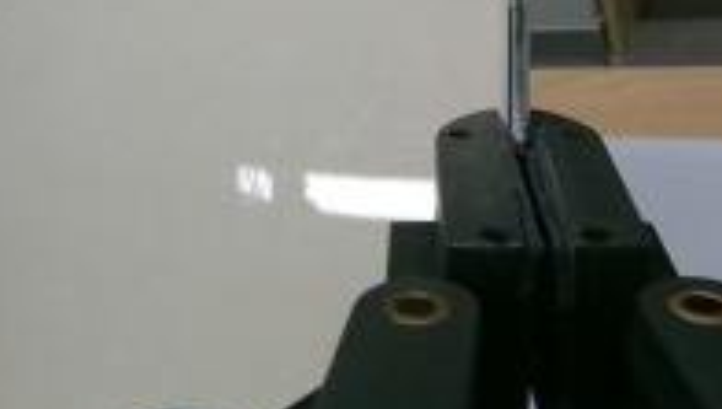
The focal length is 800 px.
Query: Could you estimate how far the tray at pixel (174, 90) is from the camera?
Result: That's 8.0 inches.
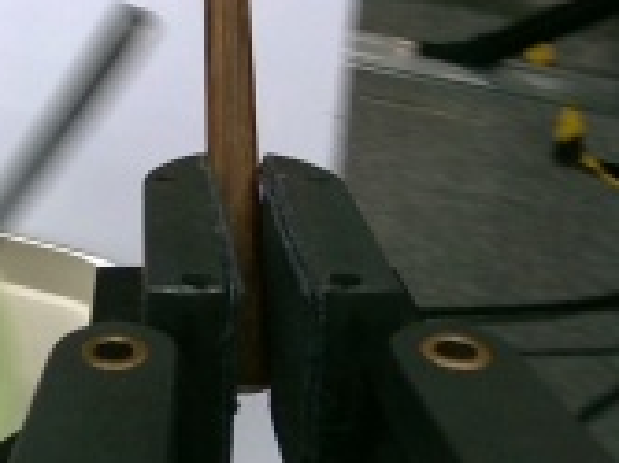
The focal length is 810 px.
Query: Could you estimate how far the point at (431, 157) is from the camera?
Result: That's 48.0 inches.
